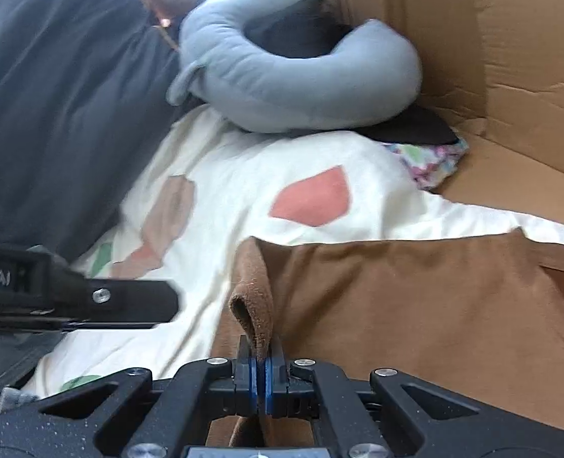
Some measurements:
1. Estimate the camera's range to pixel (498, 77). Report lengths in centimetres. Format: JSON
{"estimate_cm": 39.5}
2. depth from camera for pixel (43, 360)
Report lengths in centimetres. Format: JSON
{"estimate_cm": 31.7}
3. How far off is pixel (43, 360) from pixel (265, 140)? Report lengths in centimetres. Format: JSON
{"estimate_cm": 34.6}
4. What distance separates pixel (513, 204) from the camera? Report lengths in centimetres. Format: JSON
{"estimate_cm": 36.0}
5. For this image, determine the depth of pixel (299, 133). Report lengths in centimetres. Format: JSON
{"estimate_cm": 39.5}
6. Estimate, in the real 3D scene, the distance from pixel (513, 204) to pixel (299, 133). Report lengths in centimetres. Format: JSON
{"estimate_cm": 25.0}
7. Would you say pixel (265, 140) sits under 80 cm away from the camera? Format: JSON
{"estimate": true}
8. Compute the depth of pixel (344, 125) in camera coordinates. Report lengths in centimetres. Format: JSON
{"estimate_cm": 38.4}
